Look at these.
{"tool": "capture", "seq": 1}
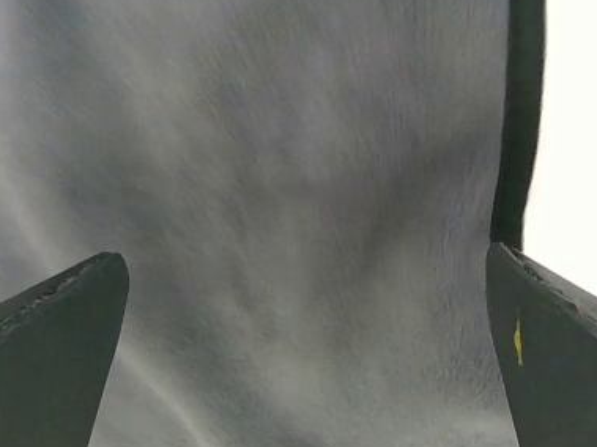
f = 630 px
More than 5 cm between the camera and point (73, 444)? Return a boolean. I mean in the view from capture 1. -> true
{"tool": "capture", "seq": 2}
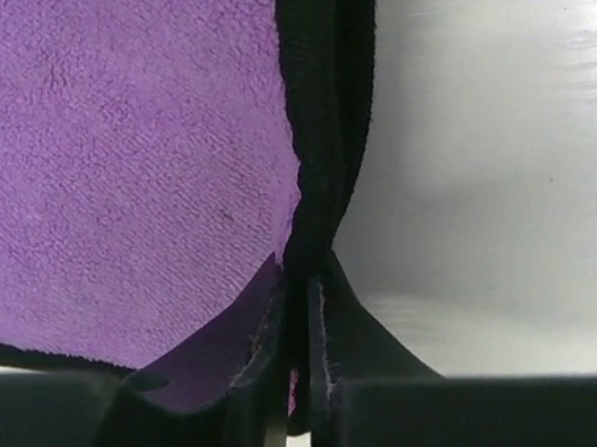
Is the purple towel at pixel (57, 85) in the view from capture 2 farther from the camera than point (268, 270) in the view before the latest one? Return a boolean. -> false
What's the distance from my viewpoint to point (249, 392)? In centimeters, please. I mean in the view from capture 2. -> about 6.8 cm
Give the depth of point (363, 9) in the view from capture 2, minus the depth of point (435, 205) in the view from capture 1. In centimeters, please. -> -7.1 cm
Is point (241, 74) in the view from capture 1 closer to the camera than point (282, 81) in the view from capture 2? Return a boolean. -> false
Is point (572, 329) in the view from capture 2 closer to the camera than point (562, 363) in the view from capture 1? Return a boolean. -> false
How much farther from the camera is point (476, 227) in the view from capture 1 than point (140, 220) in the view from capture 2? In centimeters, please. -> 2.6 cm
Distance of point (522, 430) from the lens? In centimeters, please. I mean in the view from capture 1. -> about 12.4 cm
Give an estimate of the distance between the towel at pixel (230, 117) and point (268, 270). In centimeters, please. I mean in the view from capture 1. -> about 5.1 cm
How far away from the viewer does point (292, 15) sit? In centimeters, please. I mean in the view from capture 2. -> about 10.8 cm
